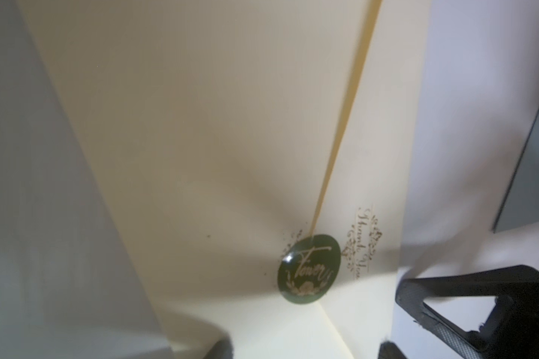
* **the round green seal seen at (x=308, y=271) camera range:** 10.6 centimeters
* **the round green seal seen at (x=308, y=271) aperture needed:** 3.1 centimeters
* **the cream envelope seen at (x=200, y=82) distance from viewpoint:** 6.4 centimeters
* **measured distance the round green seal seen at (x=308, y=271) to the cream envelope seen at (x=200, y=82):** 7.4 centimeters
